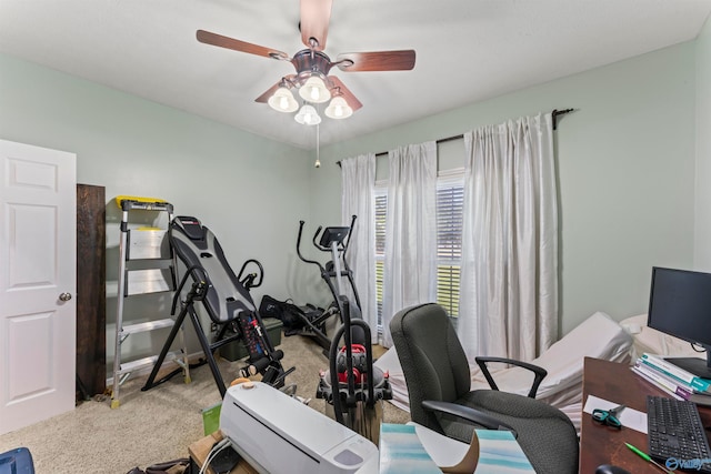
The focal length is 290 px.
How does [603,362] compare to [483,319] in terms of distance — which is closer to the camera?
[603,362]

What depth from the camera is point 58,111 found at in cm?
231

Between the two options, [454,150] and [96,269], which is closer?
[96,269]

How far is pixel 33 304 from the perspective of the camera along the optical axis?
6.66 feet

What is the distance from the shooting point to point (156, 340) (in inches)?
111

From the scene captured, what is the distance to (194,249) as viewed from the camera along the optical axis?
8.70ft

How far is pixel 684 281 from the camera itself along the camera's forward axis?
1.30 meters

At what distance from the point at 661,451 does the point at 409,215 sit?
8.28ft

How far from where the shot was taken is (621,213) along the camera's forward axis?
218 cm

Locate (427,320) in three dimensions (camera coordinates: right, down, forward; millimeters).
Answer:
(362, 420, 1465)

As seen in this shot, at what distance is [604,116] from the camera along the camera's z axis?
2.24m

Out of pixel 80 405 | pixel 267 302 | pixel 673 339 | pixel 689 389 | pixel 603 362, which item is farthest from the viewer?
pixel 267 302

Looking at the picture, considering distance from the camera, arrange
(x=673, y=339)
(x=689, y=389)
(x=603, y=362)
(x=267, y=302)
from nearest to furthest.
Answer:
(x=689, y=389) < (x=603, y=362) < (x=673, y=339) < (x=267, y=302)

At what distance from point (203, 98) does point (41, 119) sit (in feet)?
3.88

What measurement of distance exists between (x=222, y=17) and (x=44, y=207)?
184cm

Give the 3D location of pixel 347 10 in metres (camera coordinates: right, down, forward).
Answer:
(-0.05, -1.30, 1.66)

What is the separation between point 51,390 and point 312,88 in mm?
2787

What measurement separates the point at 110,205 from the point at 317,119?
2.04 metres

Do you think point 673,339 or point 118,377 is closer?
point 673,339

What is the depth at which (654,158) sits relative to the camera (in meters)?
2.06

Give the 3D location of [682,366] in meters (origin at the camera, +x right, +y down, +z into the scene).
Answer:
(1.40, 0.55, 1.24)

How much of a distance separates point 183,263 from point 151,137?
51.3 inches

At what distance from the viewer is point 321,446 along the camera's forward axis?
0.91 meters
